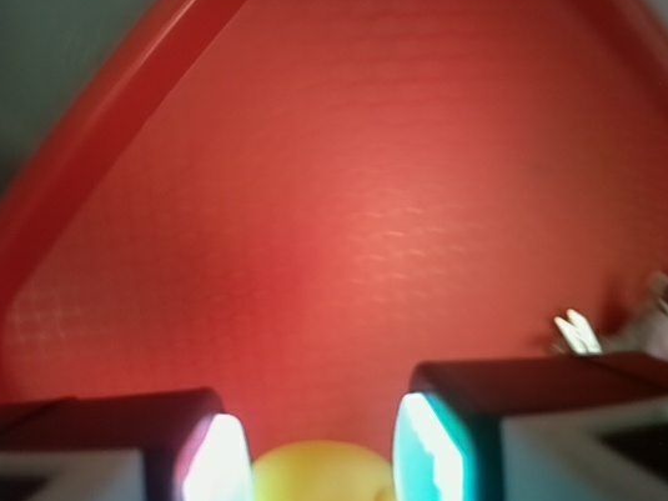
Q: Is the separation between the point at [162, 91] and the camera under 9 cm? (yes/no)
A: no
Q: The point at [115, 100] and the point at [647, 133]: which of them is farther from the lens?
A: point at [647, 133]
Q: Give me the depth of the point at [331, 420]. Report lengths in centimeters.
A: 16.4
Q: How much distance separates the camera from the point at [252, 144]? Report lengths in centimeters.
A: 14.5
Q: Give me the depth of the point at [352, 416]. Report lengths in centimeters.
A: 16.5
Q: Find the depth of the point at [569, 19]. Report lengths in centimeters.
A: 15.2
